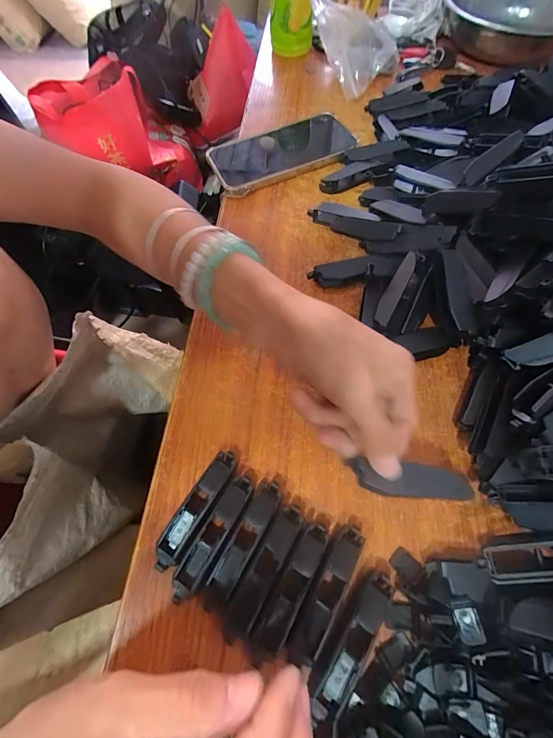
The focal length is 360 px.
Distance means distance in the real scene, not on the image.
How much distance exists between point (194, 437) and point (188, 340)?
0.083 m

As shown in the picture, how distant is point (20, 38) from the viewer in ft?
5.215

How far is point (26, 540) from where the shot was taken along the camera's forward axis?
12.24 inches

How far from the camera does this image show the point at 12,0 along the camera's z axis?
147.1cm

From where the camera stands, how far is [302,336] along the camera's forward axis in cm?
19.5

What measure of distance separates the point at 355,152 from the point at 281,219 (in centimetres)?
11.8

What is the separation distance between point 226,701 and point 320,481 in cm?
12.7

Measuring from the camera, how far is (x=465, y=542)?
0.802ft

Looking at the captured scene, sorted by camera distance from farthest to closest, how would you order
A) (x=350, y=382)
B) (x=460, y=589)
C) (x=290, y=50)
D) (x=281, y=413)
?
(x=290, y=50)
(x=281, y=413)
(x=460, y=589)
(x=350, y=382)

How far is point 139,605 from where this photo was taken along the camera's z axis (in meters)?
0.240

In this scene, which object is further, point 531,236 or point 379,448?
point 531,236

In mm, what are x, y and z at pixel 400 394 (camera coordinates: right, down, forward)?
(75, 12, 220)

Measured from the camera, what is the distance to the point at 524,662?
203 millimetres

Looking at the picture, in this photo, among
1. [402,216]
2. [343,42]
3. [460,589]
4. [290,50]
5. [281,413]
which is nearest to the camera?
[460,589]

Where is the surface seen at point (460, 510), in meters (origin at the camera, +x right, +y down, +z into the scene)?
(0.122, 0.089, 0.251)

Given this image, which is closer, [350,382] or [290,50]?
[350,382]

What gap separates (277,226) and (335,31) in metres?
0.314

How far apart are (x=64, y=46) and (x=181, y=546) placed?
8.018 feet

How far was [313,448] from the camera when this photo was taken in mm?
270

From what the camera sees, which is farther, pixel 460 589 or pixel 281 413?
pixel 281 413

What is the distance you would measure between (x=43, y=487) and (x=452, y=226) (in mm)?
413

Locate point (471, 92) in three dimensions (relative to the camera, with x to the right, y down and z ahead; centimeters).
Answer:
(23.4, -33.3, 37.5)

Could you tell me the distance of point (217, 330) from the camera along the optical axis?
12.09 inches
